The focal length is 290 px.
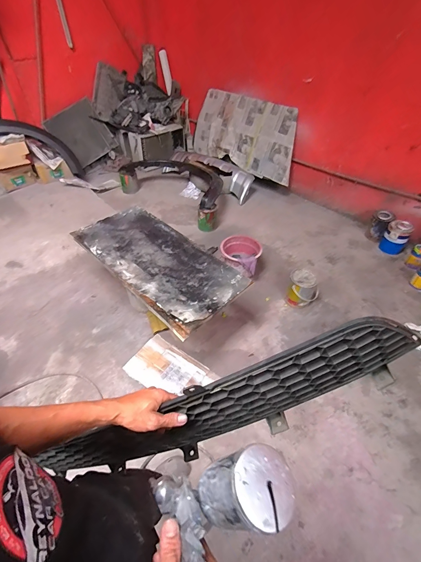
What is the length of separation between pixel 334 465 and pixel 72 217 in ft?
7.834

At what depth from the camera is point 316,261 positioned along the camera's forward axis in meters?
2.120

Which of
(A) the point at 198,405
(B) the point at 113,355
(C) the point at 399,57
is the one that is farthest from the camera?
(C) the point at 399,57

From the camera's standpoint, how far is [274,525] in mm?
291

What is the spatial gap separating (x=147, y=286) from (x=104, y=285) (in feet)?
2.061

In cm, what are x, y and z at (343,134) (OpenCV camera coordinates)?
(106.8, -117.2, 229.7)

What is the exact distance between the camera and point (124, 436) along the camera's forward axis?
0.563 meters

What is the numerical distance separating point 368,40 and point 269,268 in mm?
1786

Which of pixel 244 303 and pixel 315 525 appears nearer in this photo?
pixel 315 525

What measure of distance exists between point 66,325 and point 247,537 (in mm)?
1327

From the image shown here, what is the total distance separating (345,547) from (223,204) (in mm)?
2326

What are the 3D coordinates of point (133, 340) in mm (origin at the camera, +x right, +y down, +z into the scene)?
(-436, 334, 1615)

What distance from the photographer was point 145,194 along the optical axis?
8.757 feet

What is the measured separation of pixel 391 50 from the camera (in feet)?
6.508

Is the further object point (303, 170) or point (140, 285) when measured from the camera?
point (303, 170)

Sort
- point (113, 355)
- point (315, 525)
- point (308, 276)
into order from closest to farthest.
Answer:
point (315, 525)
point (113, 355)
point (308, 276)

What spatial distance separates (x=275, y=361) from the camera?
450 millimetres

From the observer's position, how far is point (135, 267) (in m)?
1.479

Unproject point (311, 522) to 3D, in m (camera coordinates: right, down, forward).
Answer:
(0.379, 0.910, 1.079)

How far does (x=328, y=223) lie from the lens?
2.405 m

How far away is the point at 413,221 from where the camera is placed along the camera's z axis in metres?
2.052

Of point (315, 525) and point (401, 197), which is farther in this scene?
point (401, 197)

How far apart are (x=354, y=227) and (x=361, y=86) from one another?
104.7cm
